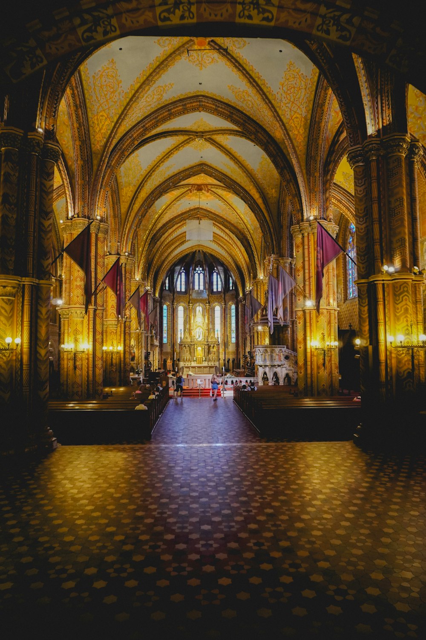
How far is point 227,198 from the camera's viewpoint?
95.5ft

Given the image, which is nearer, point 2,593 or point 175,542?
point 2,593

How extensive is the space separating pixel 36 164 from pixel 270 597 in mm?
8728

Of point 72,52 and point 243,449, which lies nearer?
point 72,52

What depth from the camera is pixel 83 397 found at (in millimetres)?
14305

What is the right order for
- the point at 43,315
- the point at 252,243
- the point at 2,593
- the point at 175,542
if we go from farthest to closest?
1. the point at 252,243
2. the point at 43,315
3. the point at 175,542
4. the point at 2,593

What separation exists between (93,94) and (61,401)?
1145 cm

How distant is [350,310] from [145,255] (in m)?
15.1

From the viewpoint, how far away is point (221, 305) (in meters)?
46.1

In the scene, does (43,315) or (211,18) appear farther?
(43,315)

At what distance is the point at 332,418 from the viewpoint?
34.6 ft

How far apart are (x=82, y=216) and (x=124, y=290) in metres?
7.19

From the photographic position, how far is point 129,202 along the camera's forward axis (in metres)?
22.4

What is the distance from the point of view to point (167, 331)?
45969 mm

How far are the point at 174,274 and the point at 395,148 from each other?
38942 mm

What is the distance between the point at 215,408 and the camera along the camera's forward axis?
55.6 ft

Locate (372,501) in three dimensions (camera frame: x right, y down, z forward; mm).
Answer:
(2249, 2555, 5480)

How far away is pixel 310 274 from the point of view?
51.4 feet

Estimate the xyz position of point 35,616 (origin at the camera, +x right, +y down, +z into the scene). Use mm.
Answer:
(-1409, 2353, 3096)

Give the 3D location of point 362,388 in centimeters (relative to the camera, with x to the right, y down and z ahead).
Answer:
(345, 157, 898)

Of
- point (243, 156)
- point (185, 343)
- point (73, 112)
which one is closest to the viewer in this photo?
point (73, 112)

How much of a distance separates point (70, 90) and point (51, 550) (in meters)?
14.9

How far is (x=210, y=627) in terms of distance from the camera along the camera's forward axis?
3.00 meters
